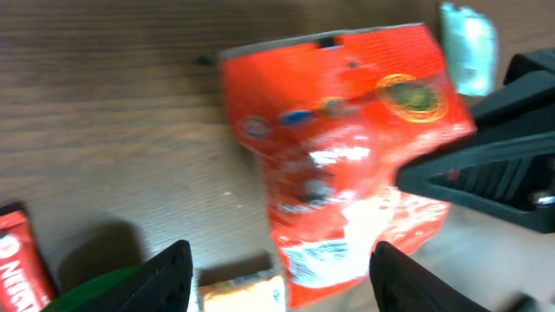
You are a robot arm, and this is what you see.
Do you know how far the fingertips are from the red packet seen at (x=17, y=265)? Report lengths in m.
It measures 0.207 m.

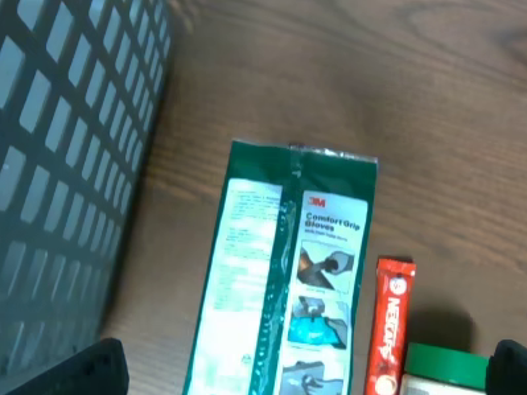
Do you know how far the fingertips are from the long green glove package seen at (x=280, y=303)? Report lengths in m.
It measures 0.270 m.

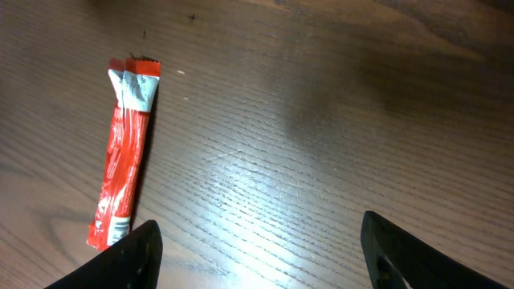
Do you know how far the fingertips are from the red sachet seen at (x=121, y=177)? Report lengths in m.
It measures 0.138 m.

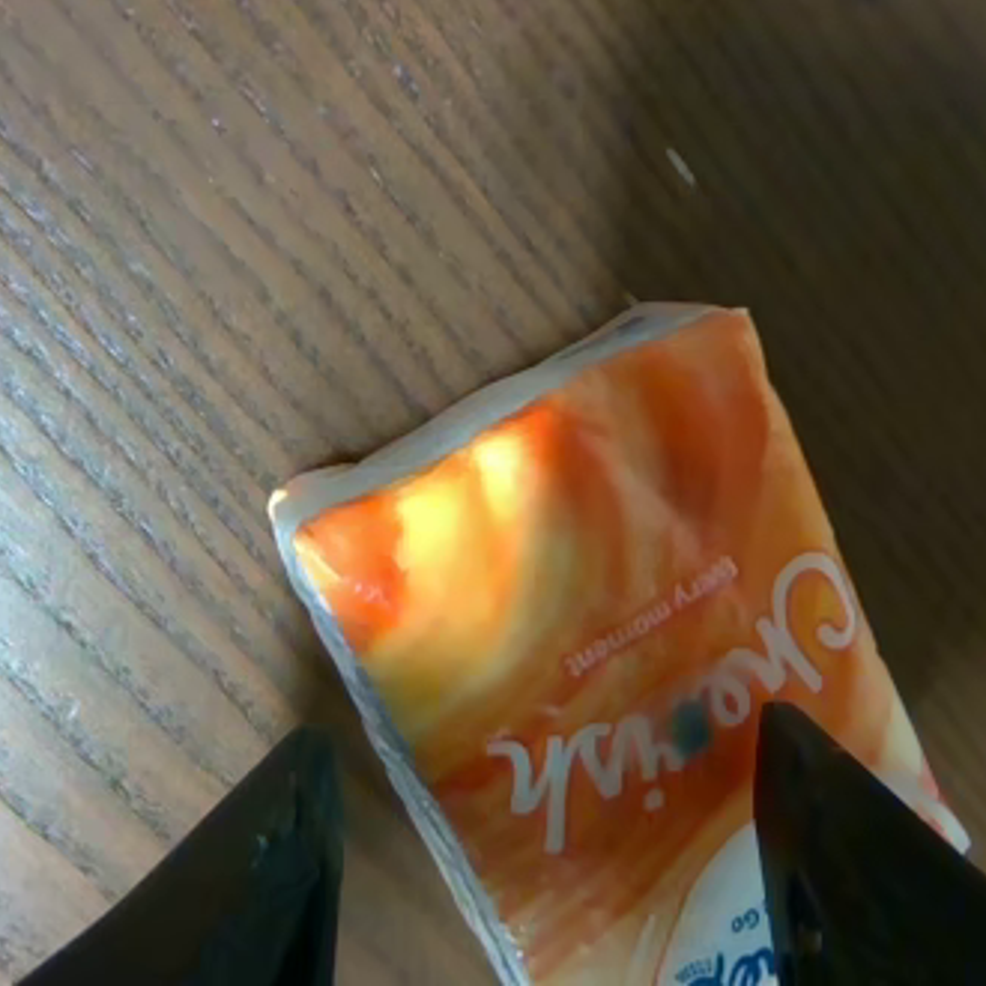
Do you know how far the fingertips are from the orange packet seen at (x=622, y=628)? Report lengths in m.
It measures 0.019 m.

